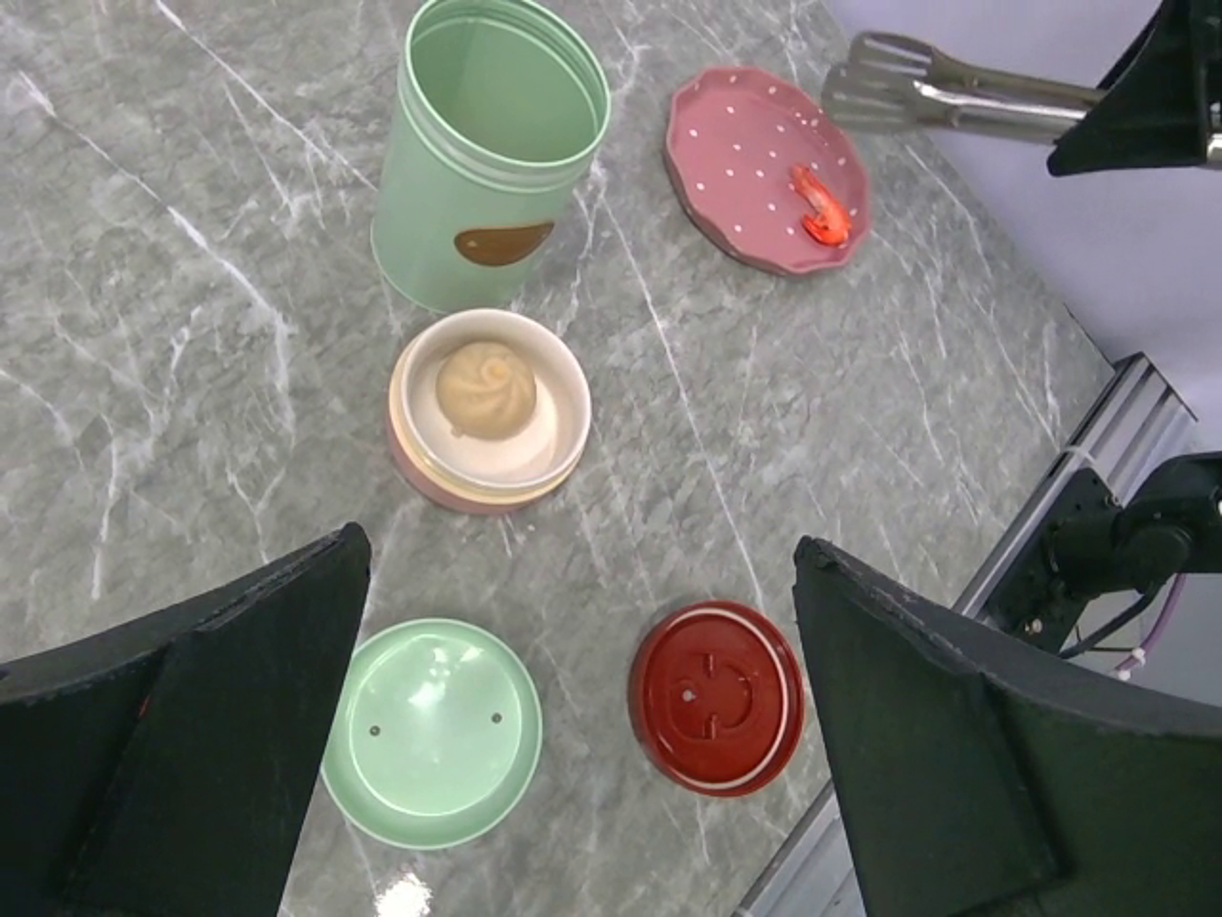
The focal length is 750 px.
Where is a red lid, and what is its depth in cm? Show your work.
Location: (715, 688)
Edges: (716, 602), (716, 795)
Apparent span = 795 - 602 = 193 px
Physical span: about 11.6 cm
Distance from the camera = focal length * physical span / apparent span = 750 * 11.6 / 193 = 45.1 cm
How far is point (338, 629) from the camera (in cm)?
13.4
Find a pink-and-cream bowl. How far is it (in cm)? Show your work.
Location: (464, 472)
Edges: (489, 310), (489, 514)
Apparent span = 514 - 310 = 204 px
Physical span: about 11.8 cm
Distance from the camera = focal length * physical span / apparent span = 750 * 11.8 / 204 = 43.4 cm
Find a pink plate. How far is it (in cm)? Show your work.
Location: (745, 125)
Edges: (685, 86), (843, 260)
Apparent span = sqrt((843 - 685)^2 + (260 - 86)^2) = 235 px
Physical span: about 19.2 cm
Distance from the camera = focal length * physical span / apparent span = 750 * 19.2 / 235 = 61.3 cm
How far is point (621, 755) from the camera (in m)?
0.444
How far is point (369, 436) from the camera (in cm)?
44.3
